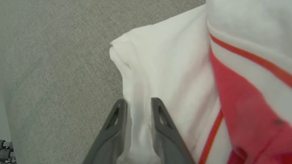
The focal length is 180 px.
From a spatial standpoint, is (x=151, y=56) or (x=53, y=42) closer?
(x=151, y=56)

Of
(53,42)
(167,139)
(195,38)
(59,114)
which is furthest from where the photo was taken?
(53,42)

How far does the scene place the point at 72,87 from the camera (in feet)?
0.562

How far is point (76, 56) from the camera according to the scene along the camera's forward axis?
18.6cm

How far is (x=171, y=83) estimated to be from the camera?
121mm

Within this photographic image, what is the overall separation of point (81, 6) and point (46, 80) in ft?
0.336

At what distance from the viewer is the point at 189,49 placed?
0.428ft

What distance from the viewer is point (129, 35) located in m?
0.157

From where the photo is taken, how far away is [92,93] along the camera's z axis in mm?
161

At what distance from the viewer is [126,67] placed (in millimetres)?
144

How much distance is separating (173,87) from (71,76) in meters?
0.111

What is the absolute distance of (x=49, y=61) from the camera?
0.197 m

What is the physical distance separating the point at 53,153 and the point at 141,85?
0.104 meters

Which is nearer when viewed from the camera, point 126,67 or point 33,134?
point 126,67

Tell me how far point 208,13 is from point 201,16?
0.032 m

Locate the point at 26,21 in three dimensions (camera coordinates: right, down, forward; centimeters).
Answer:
(-17.3, -8.9, 24.5)

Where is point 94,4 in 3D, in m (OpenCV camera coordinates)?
(-0.062, -0.094, 0.213)
